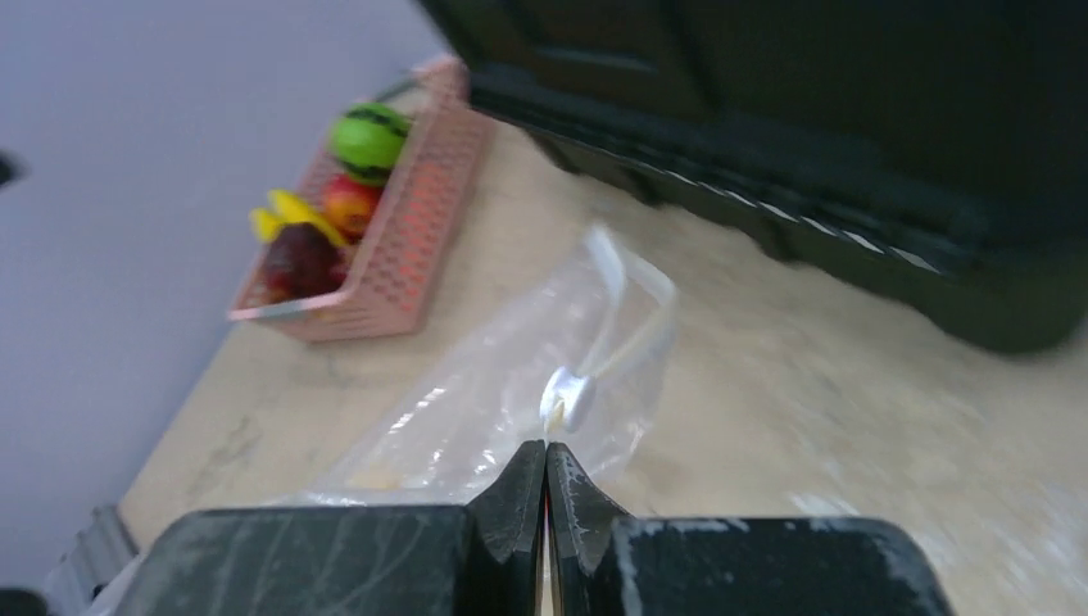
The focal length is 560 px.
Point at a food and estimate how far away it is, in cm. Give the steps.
Position in the image: (368, 137)
Edges: (350, 175), (384, 106)
Apparent size = √((384 - 350)² + (175 - 106)²) = 77 px
Actual size ≈ 7.4 cm
Depth = focal length · actual size / apparent size = 560 · 7.4 / 77 = 53.8 cm
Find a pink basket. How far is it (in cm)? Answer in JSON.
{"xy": [375, 307], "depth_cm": 46.7}
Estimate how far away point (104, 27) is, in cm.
63.3
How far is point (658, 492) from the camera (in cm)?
30.8
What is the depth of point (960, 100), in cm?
14.5
